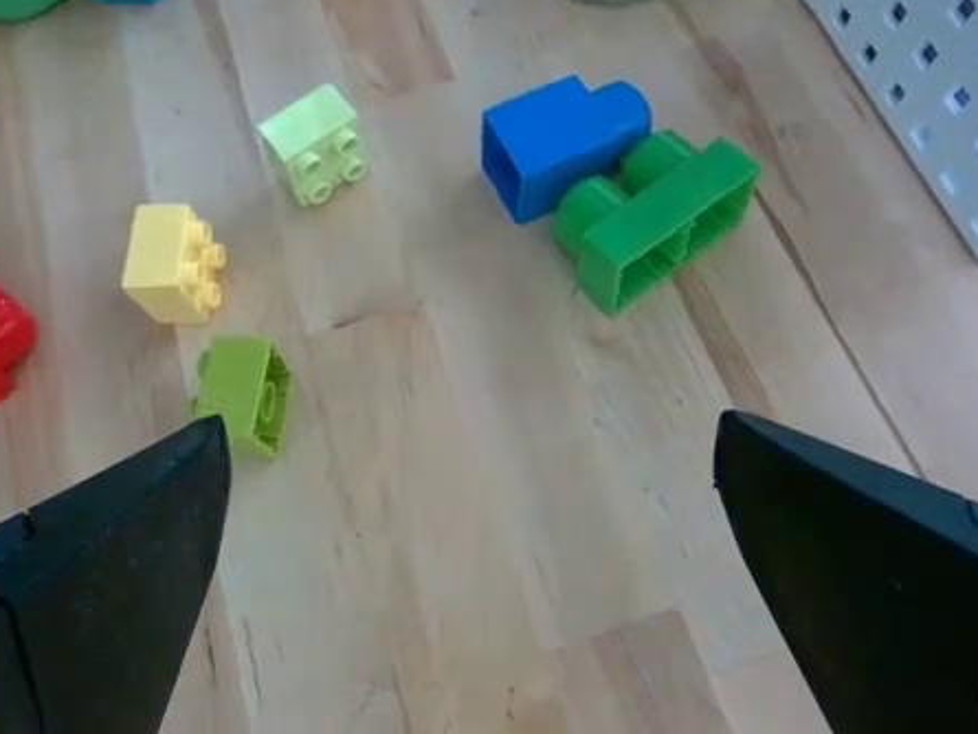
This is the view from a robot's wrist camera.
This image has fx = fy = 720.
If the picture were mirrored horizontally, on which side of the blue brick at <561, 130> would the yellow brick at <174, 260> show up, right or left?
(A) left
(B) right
B
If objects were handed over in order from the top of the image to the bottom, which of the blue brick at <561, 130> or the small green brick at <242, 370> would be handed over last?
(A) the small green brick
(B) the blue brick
A
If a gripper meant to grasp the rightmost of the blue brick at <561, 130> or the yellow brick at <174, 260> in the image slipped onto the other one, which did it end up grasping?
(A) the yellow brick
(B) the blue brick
A
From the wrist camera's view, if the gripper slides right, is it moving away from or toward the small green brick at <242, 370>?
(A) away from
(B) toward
A
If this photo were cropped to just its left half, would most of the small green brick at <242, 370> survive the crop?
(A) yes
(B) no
A
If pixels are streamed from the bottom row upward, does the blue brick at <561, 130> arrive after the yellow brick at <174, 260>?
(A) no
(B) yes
B
